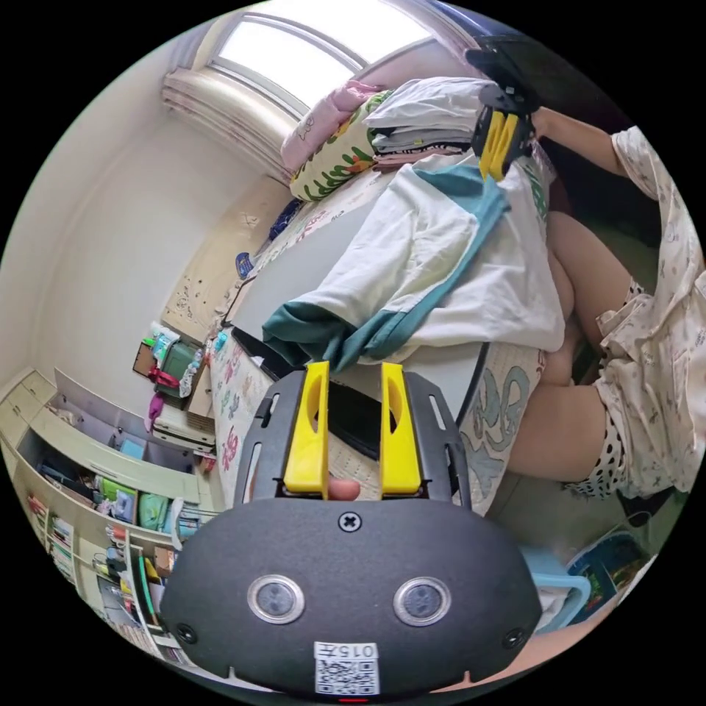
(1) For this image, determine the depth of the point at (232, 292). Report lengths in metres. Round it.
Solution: 3.1
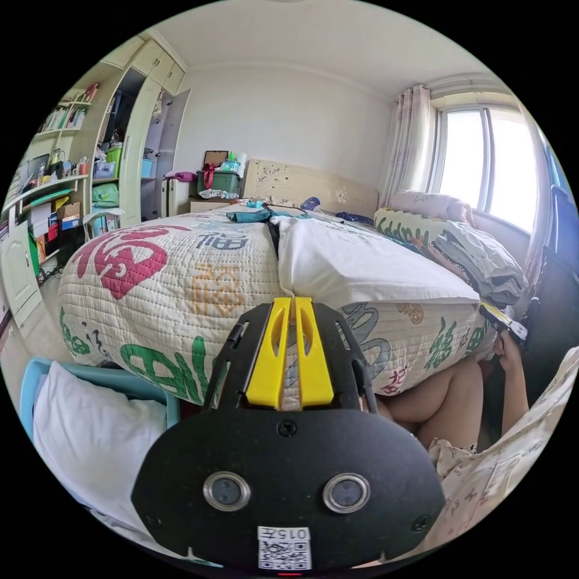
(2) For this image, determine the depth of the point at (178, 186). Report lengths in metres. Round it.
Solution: 2.8
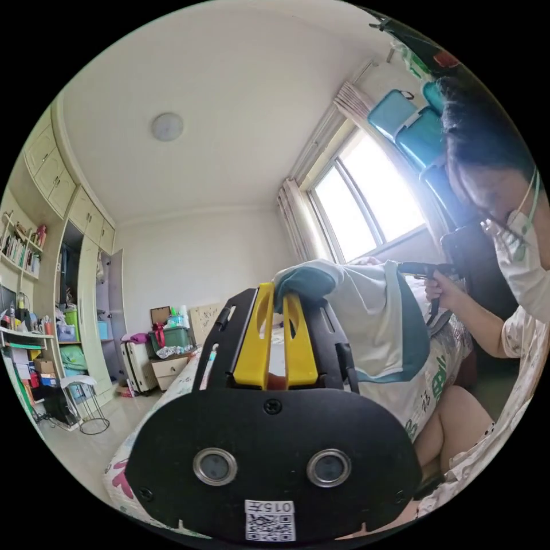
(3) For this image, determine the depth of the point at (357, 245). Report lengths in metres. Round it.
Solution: 3.7
